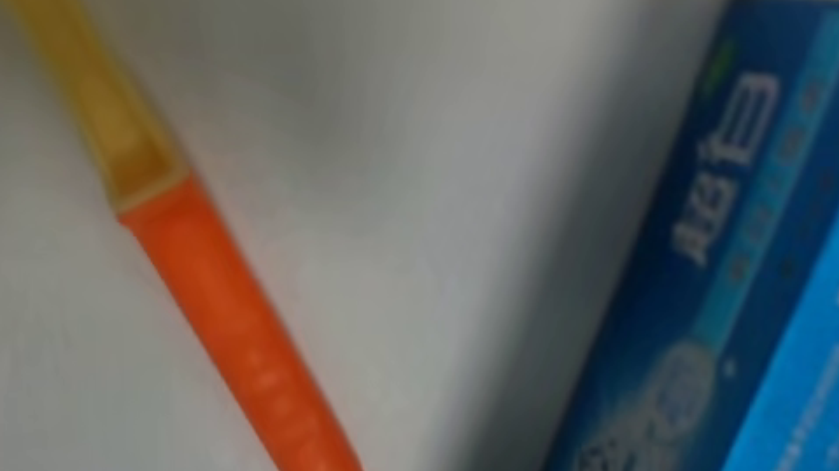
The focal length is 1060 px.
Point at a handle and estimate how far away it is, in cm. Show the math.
Location: (251, 365)
Endpoints: (221, 376), (286, 335)
Apparent size = sqrt((286 - 221)^2 + (376 - 335)^2) = 77 px
Real size ≈ 1.4 cm
Depth = focal length * real size / apparent size = 1060 * 1.4 / 77 = 19.3 cm
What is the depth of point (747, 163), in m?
0.173
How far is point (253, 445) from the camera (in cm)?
20.8
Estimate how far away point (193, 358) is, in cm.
20.1
